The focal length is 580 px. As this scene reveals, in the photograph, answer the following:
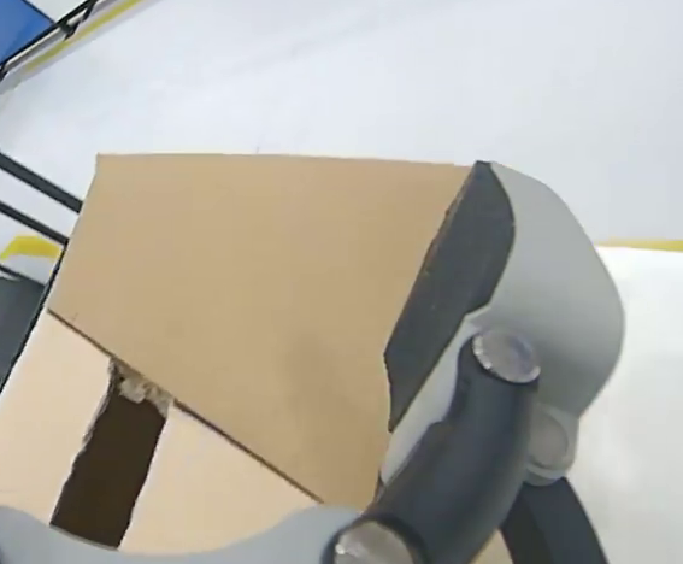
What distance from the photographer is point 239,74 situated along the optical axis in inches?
73.82

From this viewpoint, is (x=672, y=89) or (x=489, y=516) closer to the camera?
(x=489, y=516)

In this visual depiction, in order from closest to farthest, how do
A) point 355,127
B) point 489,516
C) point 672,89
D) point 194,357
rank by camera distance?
1. point 489,516
2. point 194,357
3. point 672,89
4. point 355,127

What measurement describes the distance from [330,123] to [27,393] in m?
1.240

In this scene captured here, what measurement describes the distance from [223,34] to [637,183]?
1542 millimetres

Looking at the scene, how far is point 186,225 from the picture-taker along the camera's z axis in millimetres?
311

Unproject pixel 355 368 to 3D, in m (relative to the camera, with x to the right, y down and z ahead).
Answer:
(0.003, 0.030, 0.221)

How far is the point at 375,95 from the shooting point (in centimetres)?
144.8

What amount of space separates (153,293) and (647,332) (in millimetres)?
248

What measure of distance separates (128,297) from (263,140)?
138.6 centimetres

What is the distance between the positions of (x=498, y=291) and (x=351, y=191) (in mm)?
161

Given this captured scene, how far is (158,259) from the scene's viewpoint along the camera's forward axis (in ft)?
1.047

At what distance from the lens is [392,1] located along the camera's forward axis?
1.541 m

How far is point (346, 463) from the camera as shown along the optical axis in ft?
0.706

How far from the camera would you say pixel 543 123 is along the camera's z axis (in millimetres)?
1153

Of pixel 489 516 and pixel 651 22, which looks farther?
pixel 651 22

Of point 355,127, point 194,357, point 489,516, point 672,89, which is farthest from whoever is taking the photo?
point 355,127

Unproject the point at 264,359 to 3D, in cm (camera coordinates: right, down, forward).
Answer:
(-3.2, 3.3, 25.0)

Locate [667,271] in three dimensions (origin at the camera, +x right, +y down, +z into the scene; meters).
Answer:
(0.160, -0.007, 0.341)

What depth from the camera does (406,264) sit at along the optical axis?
0.218 m

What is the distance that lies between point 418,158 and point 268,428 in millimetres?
1121

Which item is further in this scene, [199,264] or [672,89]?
[672,89]

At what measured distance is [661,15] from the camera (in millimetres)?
1078
